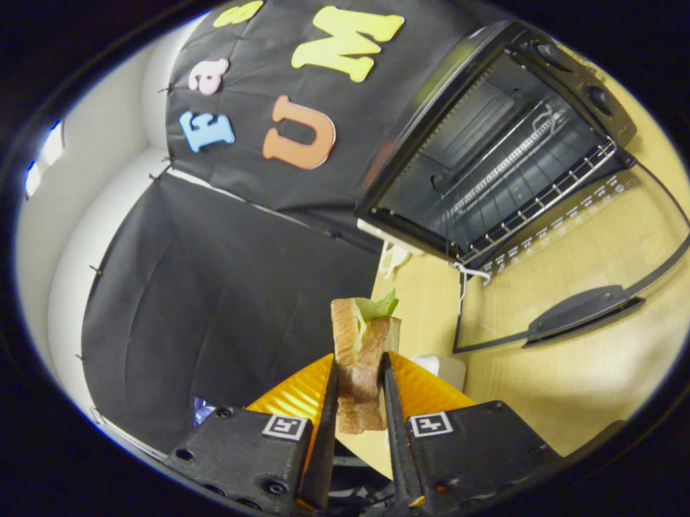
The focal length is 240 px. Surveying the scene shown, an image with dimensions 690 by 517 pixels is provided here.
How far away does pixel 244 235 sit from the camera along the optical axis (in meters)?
1.048

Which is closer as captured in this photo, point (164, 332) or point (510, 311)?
point (510, 311)

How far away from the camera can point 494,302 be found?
0.210 m

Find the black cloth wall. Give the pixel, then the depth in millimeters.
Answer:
(211, 302), 933 millimeters

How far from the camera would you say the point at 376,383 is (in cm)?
10.5

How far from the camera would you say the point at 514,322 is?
17.1cm

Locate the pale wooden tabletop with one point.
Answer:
(578, 374)

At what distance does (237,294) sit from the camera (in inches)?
38.22

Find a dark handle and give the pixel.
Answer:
(585, 305)

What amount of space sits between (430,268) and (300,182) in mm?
713

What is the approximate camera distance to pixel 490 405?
5.6 centimetres

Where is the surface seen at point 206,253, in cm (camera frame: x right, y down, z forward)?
(-66.9, -3.2, 99.9)

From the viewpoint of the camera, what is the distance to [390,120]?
1.867 ft

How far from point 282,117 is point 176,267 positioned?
90.5 centimetres

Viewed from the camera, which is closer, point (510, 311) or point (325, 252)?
point (510, 311)

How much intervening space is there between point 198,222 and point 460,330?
124.1cm

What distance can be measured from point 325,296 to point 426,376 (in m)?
0.943

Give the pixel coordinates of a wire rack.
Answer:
[507, 151]

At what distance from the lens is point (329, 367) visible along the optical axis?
11.4 centimetres

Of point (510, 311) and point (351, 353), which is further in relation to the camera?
point (510, 311)

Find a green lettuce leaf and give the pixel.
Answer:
[384, 307]

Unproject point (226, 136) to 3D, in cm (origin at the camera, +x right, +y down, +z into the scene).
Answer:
(-56.1, -65.4, 84.7)
